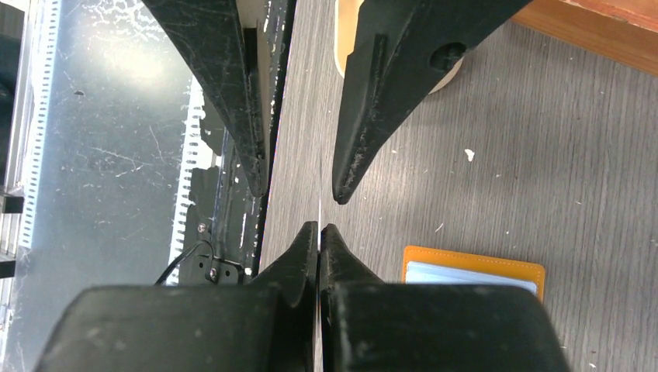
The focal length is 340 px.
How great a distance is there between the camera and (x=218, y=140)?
15.32 inches

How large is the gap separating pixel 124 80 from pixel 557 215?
21.30 inches

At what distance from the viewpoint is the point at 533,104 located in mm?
255

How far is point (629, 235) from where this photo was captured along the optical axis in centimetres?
22.6

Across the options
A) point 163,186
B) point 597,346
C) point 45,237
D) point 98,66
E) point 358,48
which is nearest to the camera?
point 358,48

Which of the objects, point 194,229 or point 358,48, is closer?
point 358,48

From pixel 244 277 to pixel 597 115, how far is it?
0.345 m

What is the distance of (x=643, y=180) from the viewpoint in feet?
0.735

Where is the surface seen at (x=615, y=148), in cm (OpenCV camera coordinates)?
(20.2, -2.9, 23.1)

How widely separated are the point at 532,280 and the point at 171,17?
27.5 centimetres

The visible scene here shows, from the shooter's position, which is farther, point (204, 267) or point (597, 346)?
point (204, 267)

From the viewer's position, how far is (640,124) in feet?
0.743

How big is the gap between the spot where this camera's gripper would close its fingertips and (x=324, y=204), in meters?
0.180

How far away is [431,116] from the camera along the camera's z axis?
11.35 inches

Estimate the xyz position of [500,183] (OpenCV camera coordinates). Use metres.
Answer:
(0.137, -0.005, 0.262)

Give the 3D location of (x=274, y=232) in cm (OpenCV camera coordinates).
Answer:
(-5.3, 4.5, 35.4)

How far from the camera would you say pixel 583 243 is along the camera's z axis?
0.236 metres

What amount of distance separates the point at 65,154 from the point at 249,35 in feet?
2.002

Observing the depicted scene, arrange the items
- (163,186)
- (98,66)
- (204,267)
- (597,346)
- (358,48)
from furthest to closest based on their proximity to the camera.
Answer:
(98,66)
(163,186)
(204,267)
(597,346)
(358,48)

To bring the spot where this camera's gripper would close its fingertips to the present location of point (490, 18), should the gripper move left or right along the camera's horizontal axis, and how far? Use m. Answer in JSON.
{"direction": "right", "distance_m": 0.035}

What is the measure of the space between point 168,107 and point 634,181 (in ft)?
1.545

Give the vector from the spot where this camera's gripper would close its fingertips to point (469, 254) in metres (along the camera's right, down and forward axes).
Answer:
(0.118, 0.034, 0.118)

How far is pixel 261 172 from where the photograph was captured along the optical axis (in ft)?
0.381

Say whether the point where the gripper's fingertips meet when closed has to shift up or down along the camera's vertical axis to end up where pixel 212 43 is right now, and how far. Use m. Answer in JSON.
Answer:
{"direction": "up", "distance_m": 0.049}

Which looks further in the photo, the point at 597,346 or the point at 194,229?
the point at 194,229

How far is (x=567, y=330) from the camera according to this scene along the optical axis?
23.8cm

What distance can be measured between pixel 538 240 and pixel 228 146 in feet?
1.036
